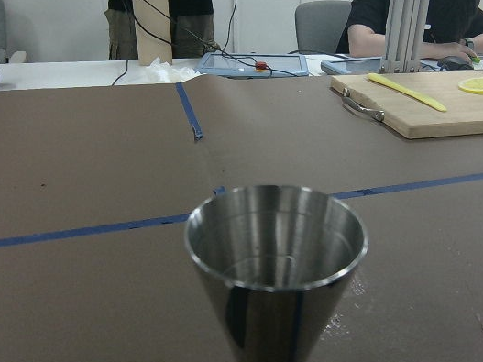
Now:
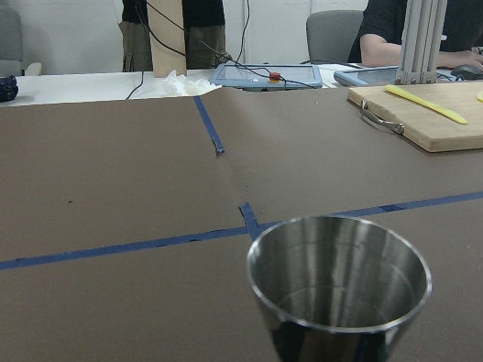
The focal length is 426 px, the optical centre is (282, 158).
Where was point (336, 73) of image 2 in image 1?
[323, 63]
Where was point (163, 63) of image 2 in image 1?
[148, 51]
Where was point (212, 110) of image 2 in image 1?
[193, 96]
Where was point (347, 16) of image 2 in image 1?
[337, 7]
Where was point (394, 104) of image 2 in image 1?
[375, 92]
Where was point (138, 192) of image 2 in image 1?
[113, 176]
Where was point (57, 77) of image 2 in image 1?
[40, 65]
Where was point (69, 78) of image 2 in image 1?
[52, 66]
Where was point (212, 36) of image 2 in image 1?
[199, 25]
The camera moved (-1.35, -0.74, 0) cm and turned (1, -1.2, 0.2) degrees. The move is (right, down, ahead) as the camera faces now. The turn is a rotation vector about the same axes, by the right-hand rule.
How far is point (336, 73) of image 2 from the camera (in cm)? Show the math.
In image 1: (323, 63)
Lens distortion: small
Corrected for the turn = (323, 63) rotated by (-1, 1.2, -0.2) degrees = (332, 70)
Parallax in x = 332 - 336 = -4 px, too small to triangulate
Depth by eye ≈ 120.3 cm
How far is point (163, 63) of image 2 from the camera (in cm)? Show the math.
In image 1: (148, 51)
Lens distortion: small
Corrected for the turn = (148, 51) rotated by (-1, 1.2, -0.2) degrees = (158, 60)
Parallax in x = 158 - 163 = -5 px, too small to triangulate
Depth by eye ≈ 122.9 cm
